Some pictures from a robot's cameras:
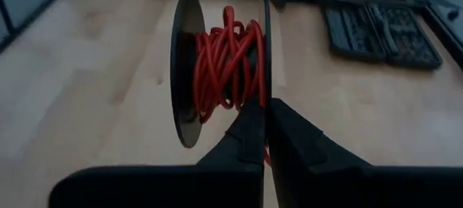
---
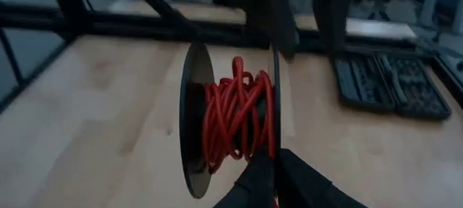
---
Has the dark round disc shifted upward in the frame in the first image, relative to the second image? yes
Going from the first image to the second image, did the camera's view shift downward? no
